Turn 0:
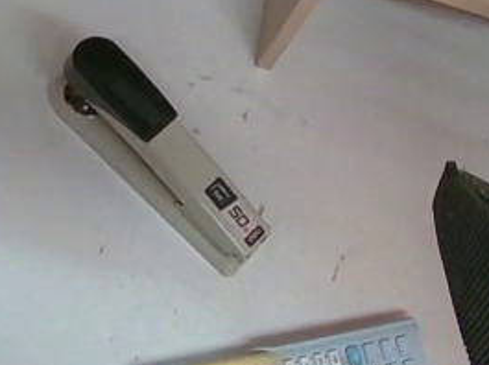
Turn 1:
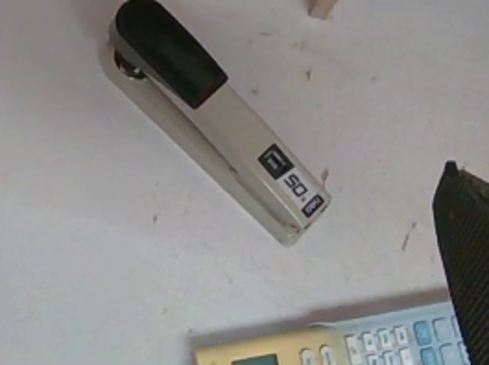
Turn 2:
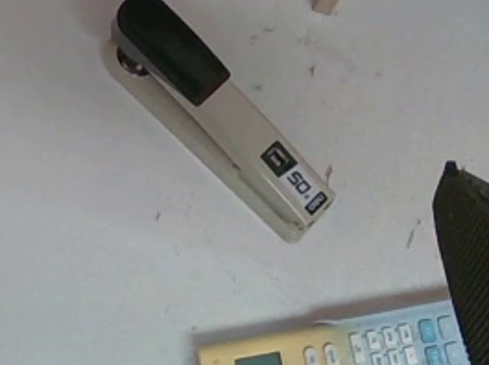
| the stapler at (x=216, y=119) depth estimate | 36.1 centimeters |
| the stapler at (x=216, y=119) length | 14.4 centimeters |
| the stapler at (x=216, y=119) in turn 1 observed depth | 36.3 centimeters |
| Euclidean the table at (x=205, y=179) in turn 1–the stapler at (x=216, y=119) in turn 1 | 5.0 centimeters |
